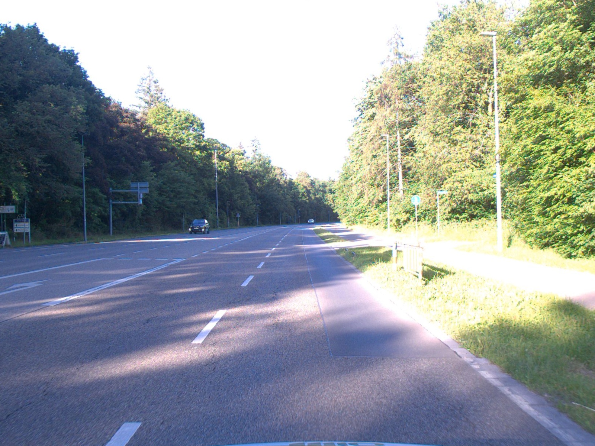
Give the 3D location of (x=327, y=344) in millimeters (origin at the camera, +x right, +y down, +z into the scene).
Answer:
(389, 1491, 7718)

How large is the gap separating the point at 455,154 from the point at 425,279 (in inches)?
1207

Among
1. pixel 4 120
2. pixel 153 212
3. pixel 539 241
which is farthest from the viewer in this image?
pixel 153 212

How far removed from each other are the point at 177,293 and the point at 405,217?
38651 millimetres

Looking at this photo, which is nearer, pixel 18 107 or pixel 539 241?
pixel 539 241

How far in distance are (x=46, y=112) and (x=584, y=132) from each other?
3412cm

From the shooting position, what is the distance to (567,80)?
24.1 metres

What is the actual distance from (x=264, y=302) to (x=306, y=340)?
12.5 feet

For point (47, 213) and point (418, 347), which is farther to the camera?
point (47, 213)

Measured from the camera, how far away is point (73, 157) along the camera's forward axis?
4173 centimetres

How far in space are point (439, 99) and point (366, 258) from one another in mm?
25082

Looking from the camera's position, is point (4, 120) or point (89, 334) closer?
point (89, 334)

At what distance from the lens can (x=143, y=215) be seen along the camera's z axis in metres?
72.7

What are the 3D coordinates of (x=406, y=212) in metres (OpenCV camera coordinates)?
(9.25, -0.90, 50.70)

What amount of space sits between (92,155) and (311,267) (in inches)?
1476

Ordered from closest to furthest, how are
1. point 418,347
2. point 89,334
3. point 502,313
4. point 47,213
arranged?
point 418,347, point 89,334, point 502,313, point 47,213

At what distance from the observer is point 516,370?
6369 mm

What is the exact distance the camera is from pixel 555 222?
18.4m

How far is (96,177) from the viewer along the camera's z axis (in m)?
52.8

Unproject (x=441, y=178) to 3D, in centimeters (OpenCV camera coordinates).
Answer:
(1144, -331, 4739)

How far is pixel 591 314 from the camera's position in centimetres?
973

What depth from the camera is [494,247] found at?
84.5 ft

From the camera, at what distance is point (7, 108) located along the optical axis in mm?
47004
